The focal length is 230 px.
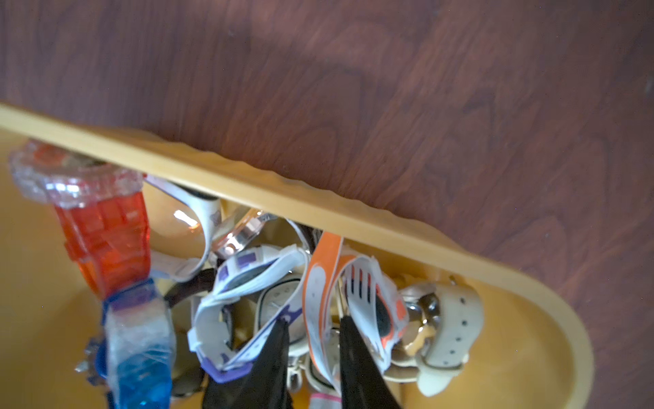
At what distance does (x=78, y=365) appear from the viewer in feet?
0.45

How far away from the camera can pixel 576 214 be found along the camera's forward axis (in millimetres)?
125

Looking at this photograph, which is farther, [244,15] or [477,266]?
[244,15]

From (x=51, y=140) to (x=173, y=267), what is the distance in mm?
86

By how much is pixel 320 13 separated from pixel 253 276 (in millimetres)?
114

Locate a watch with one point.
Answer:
[321, 283]

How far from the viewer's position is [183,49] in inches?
4.22

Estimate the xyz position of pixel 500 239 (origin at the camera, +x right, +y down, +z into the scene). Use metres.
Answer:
(0.105, 0.020, 0.131)

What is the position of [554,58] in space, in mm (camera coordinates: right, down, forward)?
(108, -60, 104)

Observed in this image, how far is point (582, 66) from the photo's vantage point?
0.342 feet

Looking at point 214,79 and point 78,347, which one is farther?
point 78,347

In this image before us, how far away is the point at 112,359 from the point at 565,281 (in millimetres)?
242

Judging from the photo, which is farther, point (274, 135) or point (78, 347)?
point (78, 347)

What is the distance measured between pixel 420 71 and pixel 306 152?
65 millimetres

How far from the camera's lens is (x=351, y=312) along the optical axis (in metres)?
0.09

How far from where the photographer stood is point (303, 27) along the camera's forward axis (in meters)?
0.10

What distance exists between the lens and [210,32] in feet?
0.34

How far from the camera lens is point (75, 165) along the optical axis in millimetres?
82
